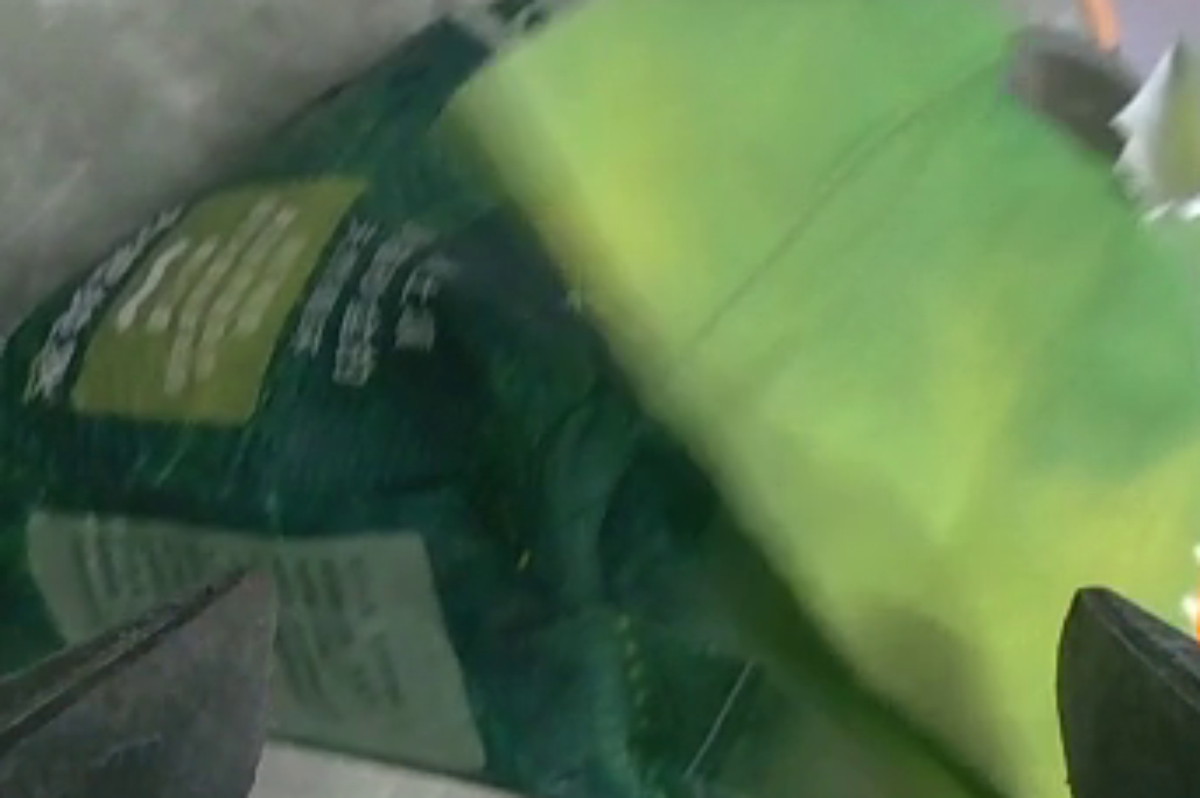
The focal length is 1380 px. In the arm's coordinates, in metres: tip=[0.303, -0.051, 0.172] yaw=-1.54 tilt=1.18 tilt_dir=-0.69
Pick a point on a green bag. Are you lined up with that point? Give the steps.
Green bag: pixel (669, 376)
Where the gripper would land if lowered straight down: (54, 501)
Offset right in the image ≈ -0.002 m
Offset up in the image ≈ 0.025 m
Image right, in the arm's axes = (cos(yaw), sin(yaw)) = (cos(-1.54), sin(-1.54)) = (0.031, -1.000)
Image up, in the arm's axes = (-sin(yaw), cos(yaw)) = (1.000, 0.031)
Move = offset right × image right + offset up × image up = -0.002 × (0.031, -1.000) + 0.025 × (1.000, 0.031) = (0.025, 0.003) m
New position = tip + move = (0.303, -0.051) + (0.025, 0.003) = (0.328, -0.048) m
Length of the move = √(0.025² + 0.003²) = 0.025 m
Lined up (within 0.02 m)? 0.025 ≥ 0.02, so no
